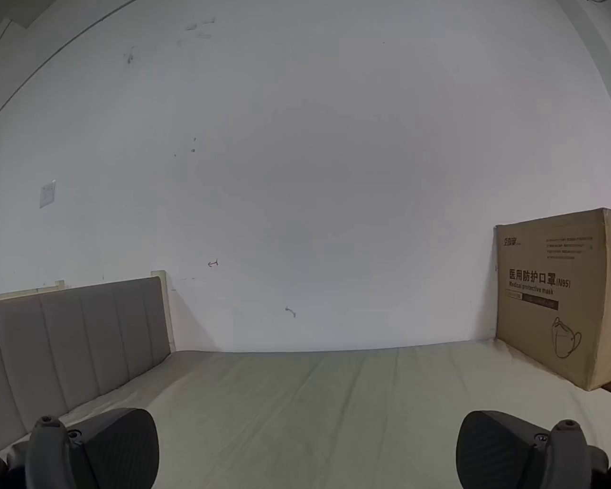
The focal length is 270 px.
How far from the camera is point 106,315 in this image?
0.742m

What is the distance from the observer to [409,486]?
0.952ft

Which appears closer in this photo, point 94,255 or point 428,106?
point 428,106

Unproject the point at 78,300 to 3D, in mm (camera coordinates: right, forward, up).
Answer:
(-707, 633, -145)

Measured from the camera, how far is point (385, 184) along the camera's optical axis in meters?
1.080

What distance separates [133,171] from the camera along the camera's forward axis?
48.21 inches

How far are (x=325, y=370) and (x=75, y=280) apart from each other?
154.0 centimetres

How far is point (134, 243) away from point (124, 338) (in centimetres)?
56.3

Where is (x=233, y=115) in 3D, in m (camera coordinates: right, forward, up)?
(-0.336, 1.172, 0.617)

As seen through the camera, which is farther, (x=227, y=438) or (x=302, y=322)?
(x=302, y=322)

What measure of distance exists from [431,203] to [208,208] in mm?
966

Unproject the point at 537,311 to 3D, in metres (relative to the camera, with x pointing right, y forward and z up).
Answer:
(0.820, 0.700, -0.203)

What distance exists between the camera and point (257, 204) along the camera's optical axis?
3.728 feet

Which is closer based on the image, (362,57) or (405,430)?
(405,430)

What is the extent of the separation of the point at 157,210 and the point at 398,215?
1.105 meters

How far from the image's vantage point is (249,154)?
3.781 feet

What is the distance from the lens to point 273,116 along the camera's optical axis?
115.0 centimetres

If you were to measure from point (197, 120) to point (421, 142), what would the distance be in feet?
3.435

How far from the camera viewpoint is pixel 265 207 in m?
1.132

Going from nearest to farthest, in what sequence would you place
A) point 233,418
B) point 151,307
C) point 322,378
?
point 233,418, point 322,378, point 151,307

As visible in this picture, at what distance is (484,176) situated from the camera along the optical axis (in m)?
1.027

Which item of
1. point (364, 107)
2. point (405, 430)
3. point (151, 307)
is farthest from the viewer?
point (364, 107)

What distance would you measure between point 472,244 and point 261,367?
1001 millimetres
